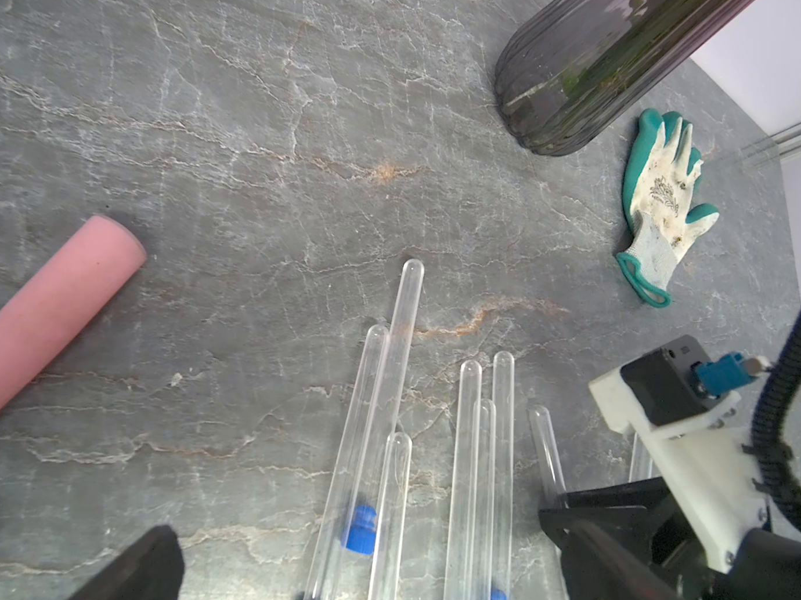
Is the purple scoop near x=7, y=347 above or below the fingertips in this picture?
above
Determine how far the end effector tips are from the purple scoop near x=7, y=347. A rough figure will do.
roughly 0.14 meters
